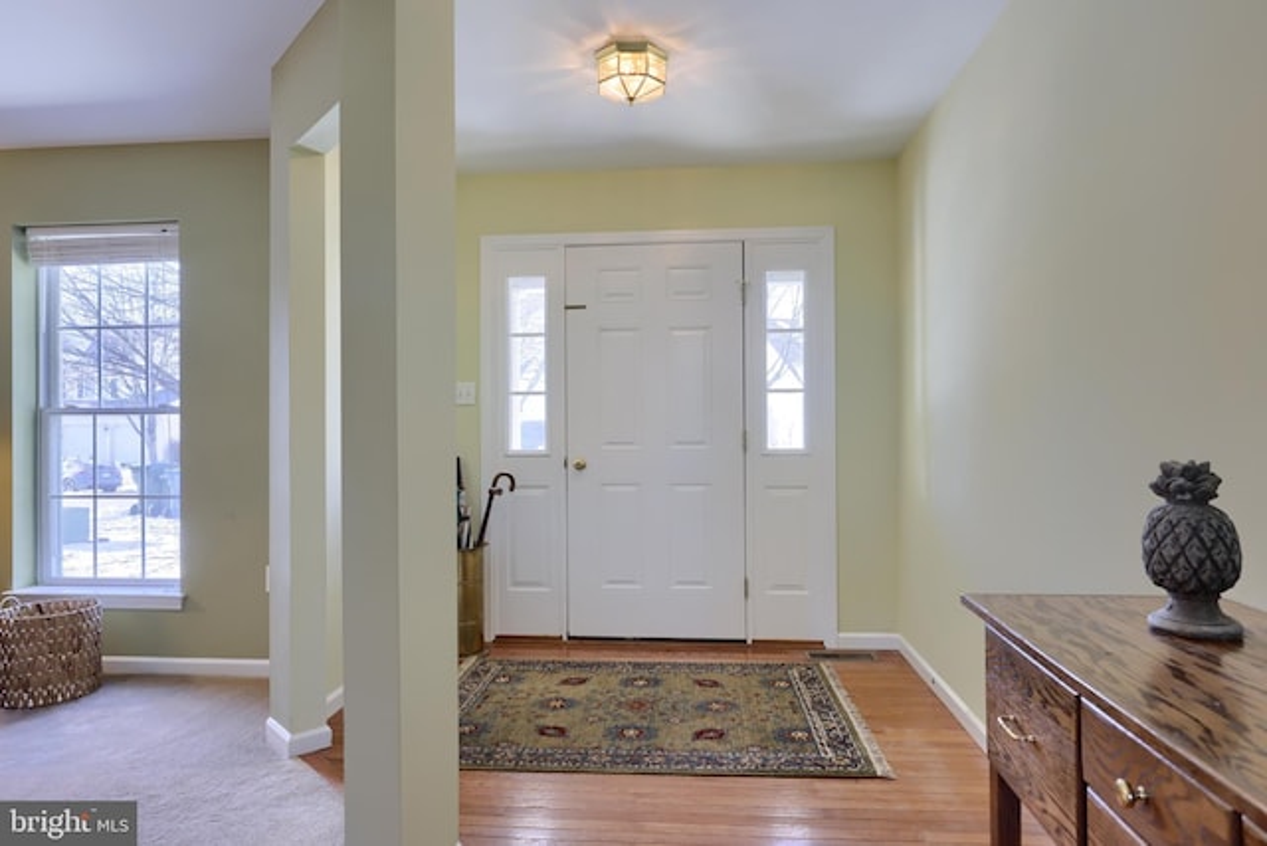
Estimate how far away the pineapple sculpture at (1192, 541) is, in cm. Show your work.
Edges: (1190, 460), (1193, 639)
Actual size ≈ 26.5 cm
Apparent size = √((1193 - 1190)² + (639 - 460)²) = 179 px
Focal length ≈ 660 px
Depth = focal length × actual size / apparent size = 660 × 26.5 / 179 = 97.7 cm
